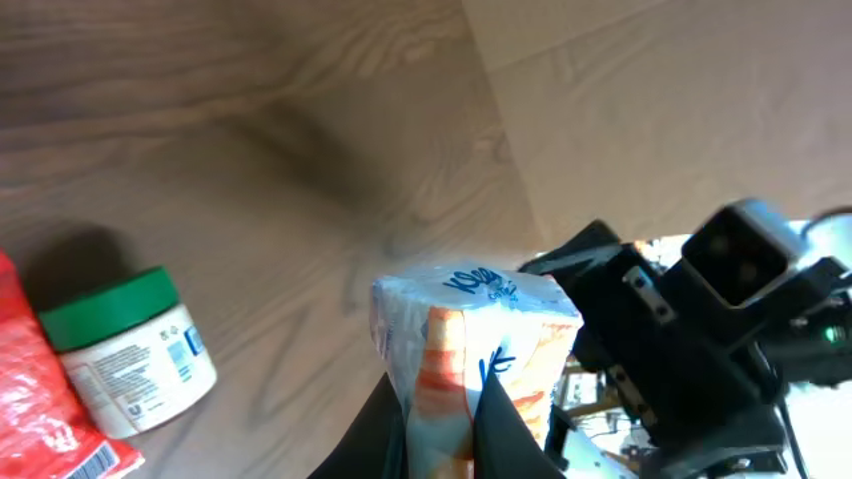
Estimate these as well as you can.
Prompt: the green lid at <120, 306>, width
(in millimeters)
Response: 25 millimeters.

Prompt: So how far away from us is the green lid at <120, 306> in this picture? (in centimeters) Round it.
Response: 24 centimeters.

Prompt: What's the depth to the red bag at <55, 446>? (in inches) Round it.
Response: 9 inches.

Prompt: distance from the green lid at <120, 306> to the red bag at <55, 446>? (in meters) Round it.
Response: 0.08 meters.

